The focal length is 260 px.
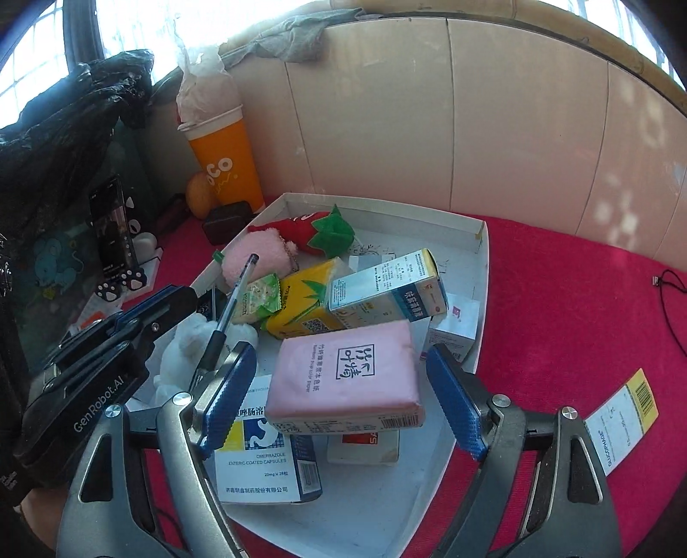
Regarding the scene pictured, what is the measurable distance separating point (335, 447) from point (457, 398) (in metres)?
0.092

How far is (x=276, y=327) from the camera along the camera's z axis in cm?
20.5

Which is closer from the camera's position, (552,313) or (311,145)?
(552,313)

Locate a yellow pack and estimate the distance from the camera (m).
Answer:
[305, 304], 0.187 m

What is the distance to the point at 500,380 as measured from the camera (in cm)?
16.9

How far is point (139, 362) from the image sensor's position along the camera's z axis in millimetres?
85

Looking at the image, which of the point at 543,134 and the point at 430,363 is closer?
the point at 430,363

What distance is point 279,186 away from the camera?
0.395 meters

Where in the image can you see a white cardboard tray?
(481, 265)

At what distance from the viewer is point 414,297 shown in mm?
150

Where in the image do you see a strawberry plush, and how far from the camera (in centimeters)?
(308, 231), 26.0 centimeters

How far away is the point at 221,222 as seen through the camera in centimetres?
32.2

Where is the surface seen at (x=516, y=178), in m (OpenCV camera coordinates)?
(0.215, -0.124, 0.253)

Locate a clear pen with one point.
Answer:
(234, 296)

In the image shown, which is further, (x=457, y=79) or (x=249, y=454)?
(x=457, y=79)

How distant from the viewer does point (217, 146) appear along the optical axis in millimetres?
273

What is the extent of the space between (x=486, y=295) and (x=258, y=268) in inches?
7.95

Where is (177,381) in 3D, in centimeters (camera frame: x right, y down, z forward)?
(-12.1, 7.5, 16.1)

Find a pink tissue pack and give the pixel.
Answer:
[347, 374]

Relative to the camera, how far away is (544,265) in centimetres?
23.3

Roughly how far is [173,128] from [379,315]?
0.489m

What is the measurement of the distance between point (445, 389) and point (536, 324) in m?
0.173

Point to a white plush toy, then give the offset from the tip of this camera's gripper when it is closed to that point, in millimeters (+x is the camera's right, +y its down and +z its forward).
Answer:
(185, 347), offset (-115, 13, 38)
